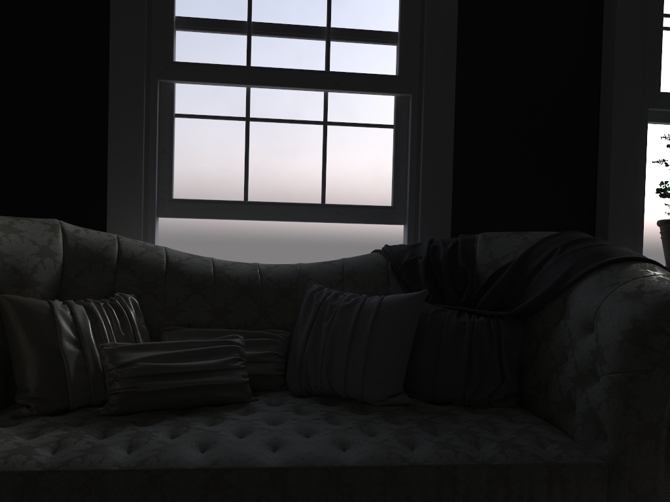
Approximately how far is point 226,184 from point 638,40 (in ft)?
8.15

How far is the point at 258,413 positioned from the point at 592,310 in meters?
1.21

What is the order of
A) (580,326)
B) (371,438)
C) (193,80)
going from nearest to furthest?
1. (371,438)
2. (580,326)
3. (193,80)

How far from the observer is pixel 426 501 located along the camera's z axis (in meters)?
1.66

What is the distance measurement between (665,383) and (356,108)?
2.14 meters

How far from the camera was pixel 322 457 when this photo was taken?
1679 mm

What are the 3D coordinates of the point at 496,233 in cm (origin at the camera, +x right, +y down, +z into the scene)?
(73, -13, 263)

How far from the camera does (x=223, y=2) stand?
3097 millimetres

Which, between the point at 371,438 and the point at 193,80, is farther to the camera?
the point at 193,80

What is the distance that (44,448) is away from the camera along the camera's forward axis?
1.68 meters

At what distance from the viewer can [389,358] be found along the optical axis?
2.21 m

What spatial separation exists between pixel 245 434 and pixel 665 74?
3.18m

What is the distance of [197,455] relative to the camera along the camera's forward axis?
5.50 feet

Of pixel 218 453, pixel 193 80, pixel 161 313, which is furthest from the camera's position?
pixel 193 80

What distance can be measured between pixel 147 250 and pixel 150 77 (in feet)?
3.38

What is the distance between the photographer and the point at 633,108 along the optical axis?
333 cm

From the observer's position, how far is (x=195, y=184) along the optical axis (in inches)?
124

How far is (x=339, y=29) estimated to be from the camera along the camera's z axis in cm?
317

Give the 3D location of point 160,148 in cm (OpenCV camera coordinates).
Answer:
(-93, -61, 310)

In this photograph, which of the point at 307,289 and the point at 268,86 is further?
the point at 268,86

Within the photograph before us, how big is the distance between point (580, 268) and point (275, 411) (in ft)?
4.04

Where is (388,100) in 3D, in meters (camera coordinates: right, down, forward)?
(0.30, -0.91, 3.27)

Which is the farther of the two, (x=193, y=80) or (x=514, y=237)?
(x=193, y=80)
